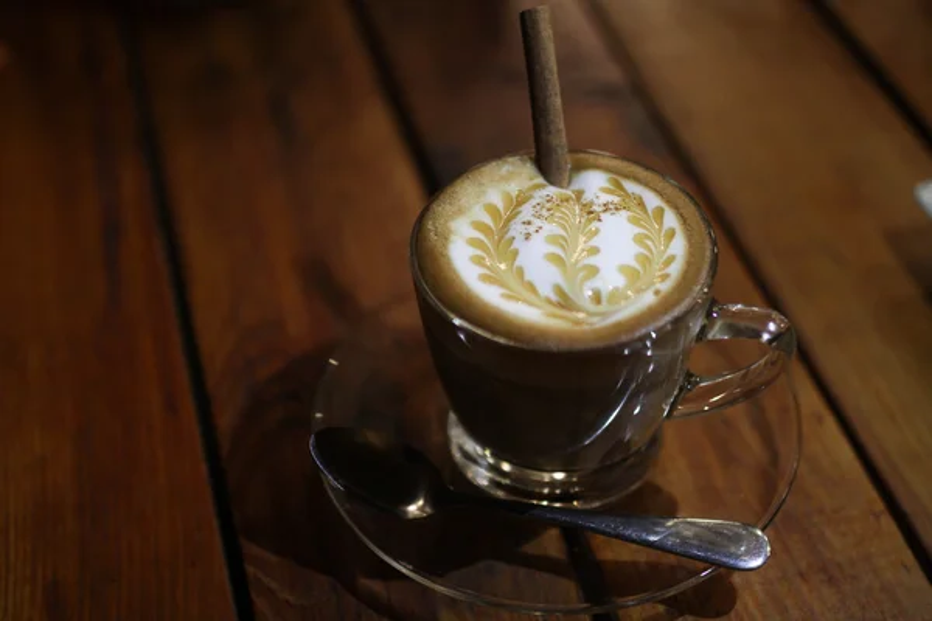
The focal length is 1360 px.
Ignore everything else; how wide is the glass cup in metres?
0.095

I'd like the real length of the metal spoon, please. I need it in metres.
0.130

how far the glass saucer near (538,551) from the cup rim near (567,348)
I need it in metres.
0.063

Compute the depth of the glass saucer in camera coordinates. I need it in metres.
0.369

